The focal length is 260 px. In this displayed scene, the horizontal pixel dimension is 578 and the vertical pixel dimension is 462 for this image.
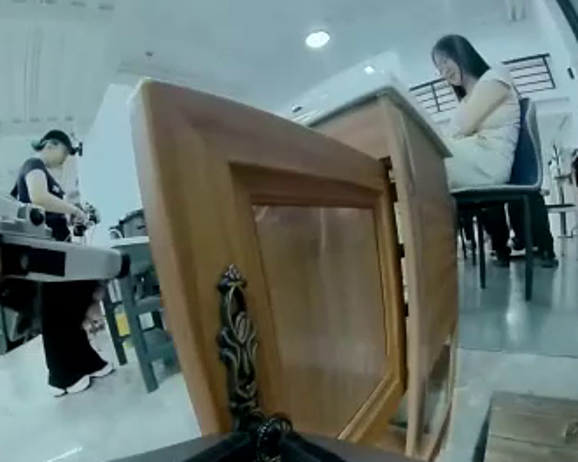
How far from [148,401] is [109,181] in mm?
3074

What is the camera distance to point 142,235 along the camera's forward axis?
2642mm

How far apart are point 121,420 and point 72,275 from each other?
3.676 ft

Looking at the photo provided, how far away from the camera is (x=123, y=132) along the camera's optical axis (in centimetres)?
354.0

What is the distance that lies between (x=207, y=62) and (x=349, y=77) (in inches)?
131.66

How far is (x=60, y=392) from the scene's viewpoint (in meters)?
1.00

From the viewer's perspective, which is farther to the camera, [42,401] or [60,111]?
[60,111]

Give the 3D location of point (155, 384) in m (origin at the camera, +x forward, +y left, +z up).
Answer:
(1.051, 0.663, -0.724)

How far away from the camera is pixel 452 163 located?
887 mm

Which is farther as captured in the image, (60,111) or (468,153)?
(60,111)

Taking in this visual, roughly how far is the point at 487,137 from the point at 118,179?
3823 millimetres

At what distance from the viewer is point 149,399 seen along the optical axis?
0.96m

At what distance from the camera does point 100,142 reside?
10.085ft

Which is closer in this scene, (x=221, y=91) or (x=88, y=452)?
(x=88, y=452)

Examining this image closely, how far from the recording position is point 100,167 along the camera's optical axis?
9.798 feet

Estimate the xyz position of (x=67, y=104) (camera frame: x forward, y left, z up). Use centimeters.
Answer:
(253.3, 251.0, 165.5)

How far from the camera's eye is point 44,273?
0.16 meters

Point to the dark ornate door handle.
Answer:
(233,340)
